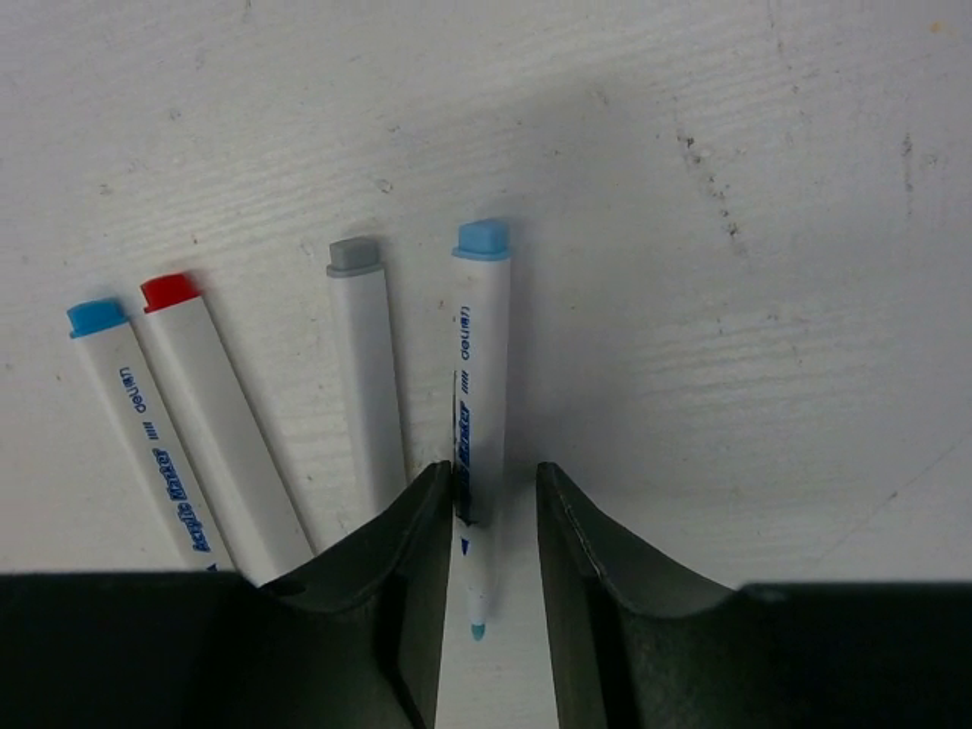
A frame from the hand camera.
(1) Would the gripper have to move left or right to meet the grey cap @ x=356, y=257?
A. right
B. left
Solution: B
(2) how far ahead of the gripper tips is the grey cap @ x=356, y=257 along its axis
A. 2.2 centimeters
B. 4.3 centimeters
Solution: A
